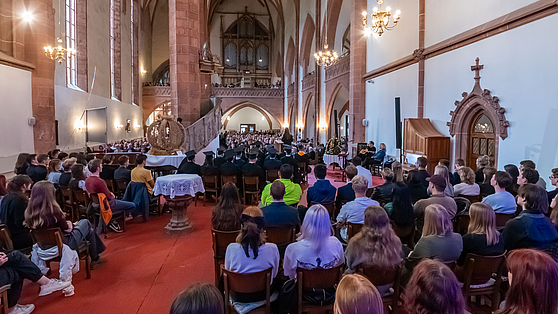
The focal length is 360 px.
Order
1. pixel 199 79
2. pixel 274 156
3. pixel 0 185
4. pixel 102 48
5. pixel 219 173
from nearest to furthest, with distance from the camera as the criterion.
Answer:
1. pixel 0 185
2. pixel 219 173
3. pixel 274 156
4. pixel 199 79
5. pixel 102 48

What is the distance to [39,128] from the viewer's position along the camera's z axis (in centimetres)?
1048

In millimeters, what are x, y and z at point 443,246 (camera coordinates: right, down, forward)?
(1295, 704, 2818)

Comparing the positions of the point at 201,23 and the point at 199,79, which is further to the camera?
the point at 201,23

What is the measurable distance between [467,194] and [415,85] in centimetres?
667

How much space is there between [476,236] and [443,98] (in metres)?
7.54

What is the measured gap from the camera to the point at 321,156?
15122 millimetres

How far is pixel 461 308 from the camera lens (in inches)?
59.2

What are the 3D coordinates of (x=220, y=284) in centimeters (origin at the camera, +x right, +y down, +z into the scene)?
(-51, 112, 314)

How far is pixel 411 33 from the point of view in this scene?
438 inches

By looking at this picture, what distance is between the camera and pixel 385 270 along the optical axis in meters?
2.76

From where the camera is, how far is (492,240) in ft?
9.58

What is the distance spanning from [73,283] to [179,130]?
20.2 ft

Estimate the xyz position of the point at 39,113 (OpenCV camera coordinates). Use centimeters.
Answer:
(-700, -127, 1043)

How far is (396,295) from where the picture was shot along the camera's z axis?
2956 millimetres

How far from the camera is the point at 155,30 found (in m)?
30.8

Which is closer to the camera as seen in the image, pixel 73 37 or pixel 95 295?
pixel 95 295

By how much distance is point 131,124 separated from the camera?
23.0 metres

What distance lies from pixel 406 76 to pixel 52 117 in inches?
437

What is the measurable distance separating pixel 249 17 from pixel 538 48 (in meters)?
31.6

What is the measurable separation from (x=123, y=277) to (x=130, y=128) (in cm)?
1992

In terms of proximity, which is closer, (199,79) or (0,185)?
(0,185)

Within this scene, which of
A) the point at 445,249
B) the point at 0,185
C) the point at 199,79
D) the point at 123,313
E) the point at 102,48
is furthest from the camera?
the point at 102,48
